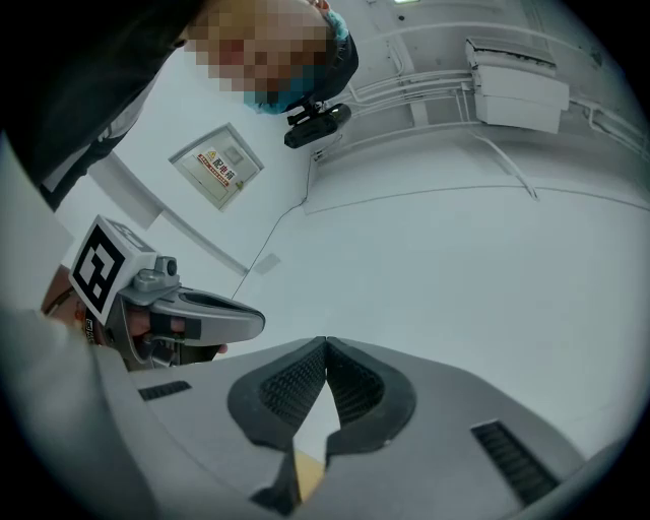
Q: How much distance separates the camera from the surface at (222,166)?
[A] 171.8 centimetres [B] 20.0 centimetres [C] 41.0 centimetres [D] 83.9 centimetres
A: [D]
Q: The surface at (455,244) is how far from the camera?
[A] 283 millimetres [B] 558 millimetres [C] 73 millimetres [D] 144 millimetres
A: [B]
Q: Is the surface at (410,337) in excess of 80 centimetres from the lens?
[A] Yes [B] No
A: [B]
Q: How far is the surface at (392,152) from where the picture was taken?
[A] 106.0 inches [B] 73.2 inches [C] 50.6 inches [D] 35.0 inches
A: [C]
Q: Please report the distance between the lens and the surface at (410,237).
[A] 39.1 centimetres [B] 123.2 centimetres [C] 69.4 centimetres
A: [C]
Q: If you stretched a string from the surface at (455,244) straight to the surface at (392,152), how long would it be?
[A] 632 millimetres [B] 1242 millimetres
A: [B]
